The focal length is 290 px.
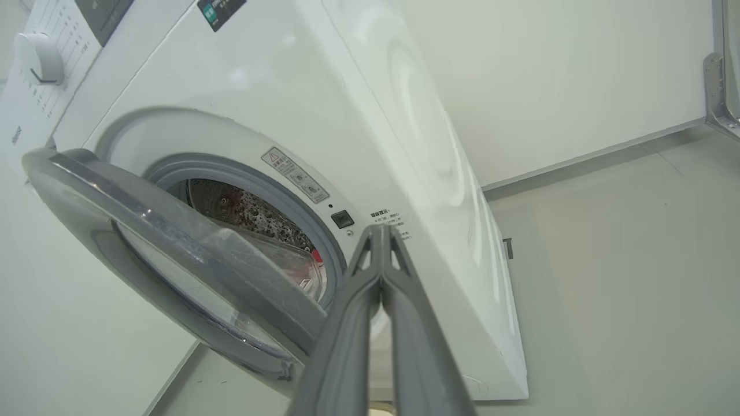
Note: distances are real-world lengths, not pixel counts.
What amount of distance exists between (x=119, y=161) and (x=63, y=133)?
0.07 m

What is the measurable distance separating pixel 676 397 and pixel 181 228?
51.9cm

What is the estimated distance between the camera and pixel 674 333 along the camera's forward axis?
341 mm

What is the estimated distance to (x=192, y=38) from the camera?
21.4cm

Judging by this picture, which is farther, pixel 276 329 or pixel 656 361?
pixel 656 361

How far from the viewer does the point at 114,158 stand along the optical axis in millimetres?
332

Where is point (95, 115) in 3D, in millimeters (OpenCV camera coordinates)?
(-286, -122, 284)

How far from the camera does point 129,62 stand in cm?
24.0

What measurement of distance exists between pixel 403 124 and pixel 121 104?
27.6 cm

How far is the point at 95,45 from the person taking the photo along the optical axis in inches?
9.46

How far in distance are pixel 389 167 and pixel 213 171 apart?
0.627 feet

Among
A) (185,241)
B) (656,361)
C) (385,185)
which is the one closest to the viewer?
(185,241)

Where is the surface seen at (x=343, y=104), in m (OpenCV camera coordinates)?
(-0.021, -0.098, 0.217)

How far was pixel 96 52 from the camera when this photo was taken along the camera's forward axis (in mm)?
244

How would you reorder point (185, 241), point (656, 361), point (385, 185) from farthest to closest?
point (656, 361) > point (385, 185) > point (185, 241)

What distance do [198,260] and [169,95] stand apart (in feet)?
0.57

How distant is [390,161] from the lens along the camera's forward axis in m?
0.23

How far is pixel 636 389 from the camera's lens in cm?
33.2

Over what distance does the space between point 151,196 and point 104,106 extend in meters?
0.19

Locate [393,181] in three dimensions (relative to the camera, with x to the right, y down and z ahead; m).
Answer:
(0.020, -0.043, 0.238)

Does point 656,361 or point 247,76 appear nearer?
point 247,76

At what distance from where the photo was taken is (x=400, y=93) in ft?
1.02

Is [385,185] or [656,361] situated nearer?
[385,185]
